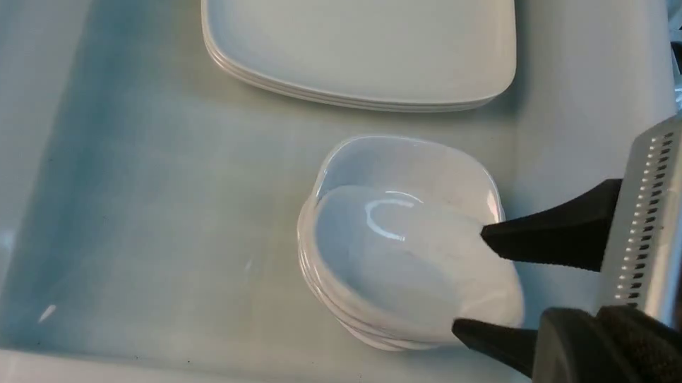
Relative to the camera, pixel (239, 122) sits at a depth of 18.4 inches.
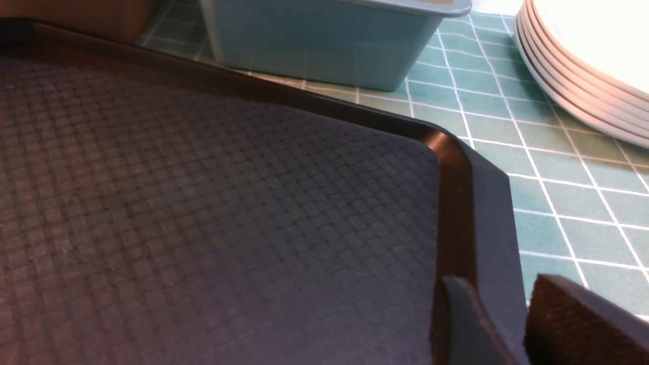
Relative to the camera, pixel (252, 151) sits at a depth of 12.5 inches.
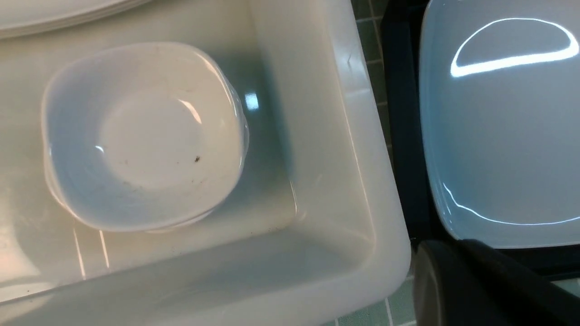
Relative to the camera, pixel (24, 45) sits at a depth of 13.1 inches.
